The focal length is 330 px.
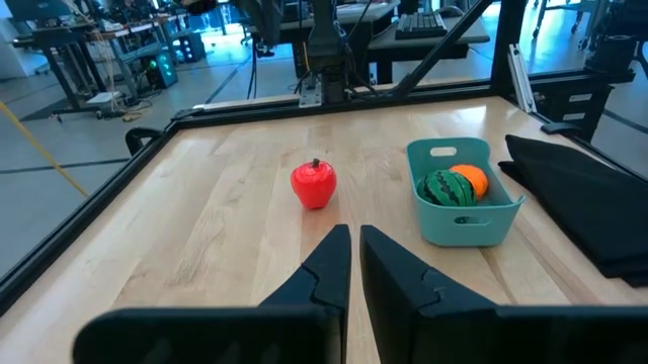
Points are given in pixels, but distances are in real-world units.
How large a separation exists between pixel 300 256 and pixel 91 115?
15.091ft

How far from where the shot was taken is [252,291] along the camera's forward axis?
321 millimetres

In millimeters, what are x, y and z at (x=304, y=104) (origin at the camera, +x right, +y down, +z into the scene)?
(-50, -181, 735)

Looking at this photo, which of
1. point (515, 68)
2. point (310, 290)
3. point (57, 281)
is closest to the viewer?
point (310, 290)

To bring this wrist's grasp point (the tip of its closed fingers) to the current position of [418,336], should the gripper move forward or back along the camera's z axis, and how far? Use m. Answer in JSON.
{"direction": "back", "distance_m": 0.051}

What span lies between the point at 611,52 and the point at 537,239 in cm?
57.9

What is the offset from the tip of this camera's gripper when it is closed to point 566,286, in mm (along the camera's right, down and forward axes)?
(199, 69, 173)

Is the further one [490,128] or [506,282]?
[490,128]

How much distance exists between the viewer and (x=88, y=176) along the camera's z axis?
8.230ft

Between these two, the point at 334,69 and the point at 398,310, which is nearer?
the point at 398,310

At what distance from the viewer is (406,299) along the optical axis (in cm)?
6.3

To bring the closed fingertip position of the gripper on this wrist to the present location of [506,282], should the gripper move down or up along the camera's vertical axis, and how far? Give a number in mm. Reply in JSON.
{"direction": "down", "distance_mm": 68}

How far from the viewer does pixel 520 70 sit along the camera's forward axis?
645 mm

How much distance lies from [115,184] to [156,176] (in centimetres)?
6.1

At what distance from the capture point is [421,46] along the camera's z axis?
3.229ft

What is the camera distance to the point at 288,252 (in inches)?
14.34

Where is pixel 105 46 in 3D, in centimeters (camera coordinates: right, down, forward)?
(-241.2, -152.9, 354.8)

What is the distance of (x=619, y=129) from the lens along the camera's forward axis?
86.36 inches

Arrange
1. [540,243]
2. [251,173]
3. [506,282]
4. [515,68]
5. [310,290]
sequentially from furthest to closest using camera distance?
1. [515,68]
2. [251,173]
3. [540,243]
4. [506,282]
5. [310,290]

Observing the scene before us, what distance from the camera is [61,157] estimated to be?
2.903 m

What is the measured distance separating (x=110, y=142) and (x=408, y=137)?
333.4 cm

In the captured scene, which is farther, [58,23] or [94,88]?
[94,88]

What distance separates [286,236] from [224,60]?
5.592 metres

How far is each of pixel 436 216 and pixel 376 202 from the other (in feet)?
0.363

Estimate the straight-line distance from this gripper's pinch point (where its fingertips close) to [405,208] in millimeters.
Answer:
308

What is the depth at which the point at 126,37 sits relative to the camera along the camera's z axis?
4009 mm

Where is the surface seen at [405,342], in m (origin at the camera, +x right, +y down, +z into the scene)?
(0.016, 0.031, 0.065)
